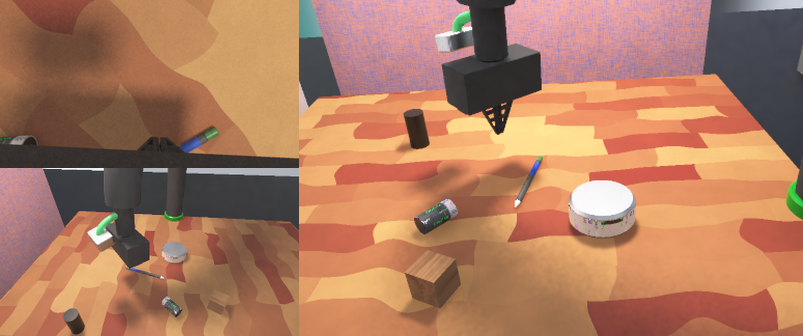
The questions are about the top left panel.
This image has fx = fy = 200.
I need to know whether the pen at (199, 140) is less than 17 centimetres from the hand's fingertips.
(A) No (B) Yes
(B) Yes
